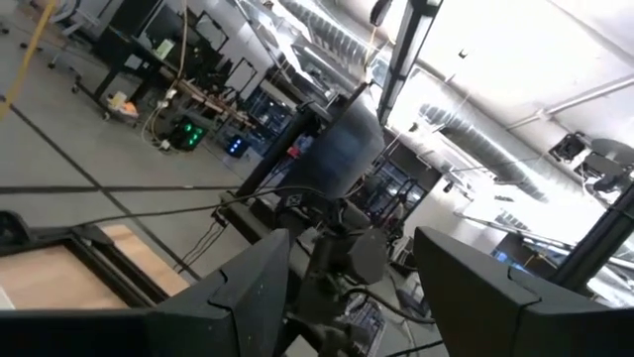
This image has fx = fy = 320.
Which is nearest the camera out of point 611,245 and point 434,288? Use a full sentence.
Between point 611,245 and point 434,288, the one that comes first in depth is point 434,288.
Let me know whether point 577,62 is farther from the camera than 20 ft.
nope
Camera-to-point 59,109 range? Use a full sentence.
The distance from the camera to point 59,109 is 10.1 ft.
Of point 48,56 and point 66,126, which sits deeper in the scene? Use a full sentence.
Measured from the camera, the farther of point 48,56 and point 66,126 is point 48,56.
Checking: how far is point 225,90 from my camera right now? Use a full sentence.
Relative to the camera, point 225,90 sits at a depth of 16.7 ft.
